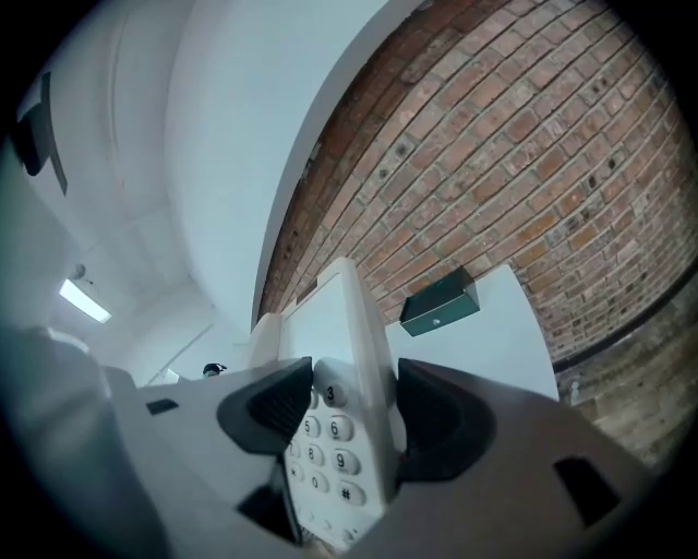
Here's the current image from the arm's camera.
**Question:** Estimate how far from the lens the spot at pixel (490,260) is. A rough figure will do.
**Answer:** Around 40 centimeters.

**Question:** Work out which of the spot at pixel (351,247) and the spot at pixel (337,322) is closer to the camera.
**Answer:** That would be the spot at pixel (337,322).

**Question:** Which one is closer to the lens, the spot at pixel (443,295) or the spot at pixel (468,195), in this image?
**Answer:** It's the spot at pixel (468,195).

